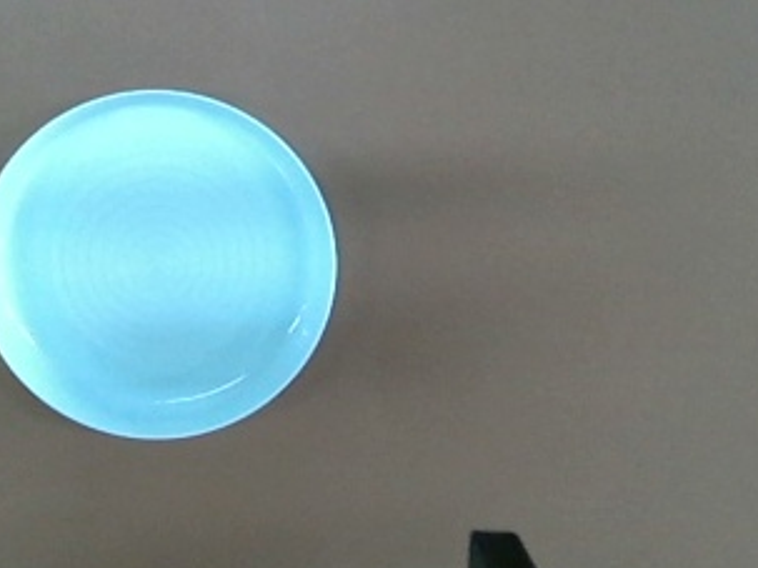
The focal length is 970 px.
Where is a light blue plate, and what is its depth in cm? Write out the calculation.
Location: (153, 261)
Edge pixels: (156, 91), (156, 436)
Apparent size = 436 - 91 = 345 px
Actual size ≈ 18.4 cm
Depth = focal length · actual size / apparent size = 970 · 18.4 / 345 = 51.7 cm
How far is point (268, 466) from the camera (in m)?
0.539
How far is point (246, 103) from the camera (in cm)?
50.3
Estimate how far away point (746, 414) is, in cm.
55.2
